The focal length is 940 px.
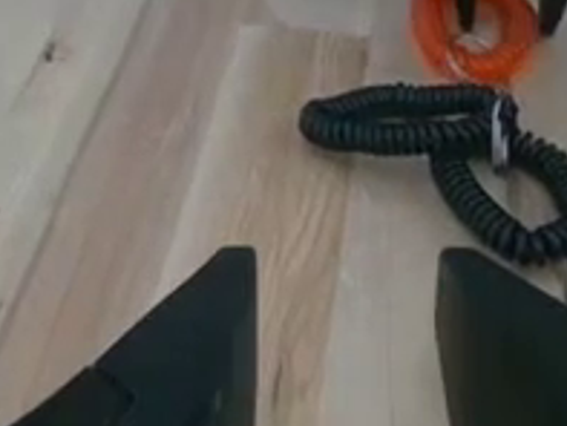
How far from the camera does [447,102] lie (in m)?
0.278

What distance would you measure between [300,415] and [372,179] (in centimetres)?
8.1

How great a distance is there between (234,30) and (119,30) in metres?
0.040

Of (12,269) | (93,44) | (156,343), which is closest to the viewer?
(156,343)

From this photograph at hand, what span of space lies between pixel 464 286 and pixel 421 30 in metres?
0.231

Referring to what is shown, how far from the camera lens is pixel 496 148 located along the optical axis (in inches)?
10.47

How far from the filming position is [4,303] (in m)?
0.237

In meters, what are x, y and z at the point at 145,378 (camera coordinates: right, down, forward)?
(-0.011, 0.013, 0.073)

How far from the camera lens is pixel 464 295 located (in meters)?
0.095

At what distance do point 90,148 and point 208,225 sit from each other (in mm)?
48

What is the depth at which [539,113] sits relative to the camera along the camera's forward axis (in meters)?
0.296

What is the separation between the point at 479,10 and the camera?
32.2 centimetres

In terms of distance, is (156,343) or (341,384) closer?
(156,343)

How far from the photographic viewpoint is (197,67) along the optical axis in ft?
1.006

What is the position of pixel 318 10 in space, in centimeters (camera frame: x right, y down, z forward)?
(1.2, -7.3, 33.2)

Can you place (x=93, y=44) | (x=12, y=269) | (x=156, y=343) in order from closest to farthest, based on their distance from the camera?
(x=156, y=343)
(x=12, y=269)
(x=93, y=44)

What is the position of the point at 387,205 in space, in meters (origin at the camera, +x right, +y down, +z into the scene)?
(0.029, -0.002, 0.266)

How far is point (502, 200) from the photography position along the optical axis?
26.8 cm

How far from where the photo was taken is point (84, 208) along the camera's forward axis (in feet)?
0.856

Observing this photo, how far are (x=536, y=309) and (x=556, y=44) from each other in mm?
254

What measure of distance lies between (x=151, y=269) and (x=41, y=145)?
6.0 centimetres
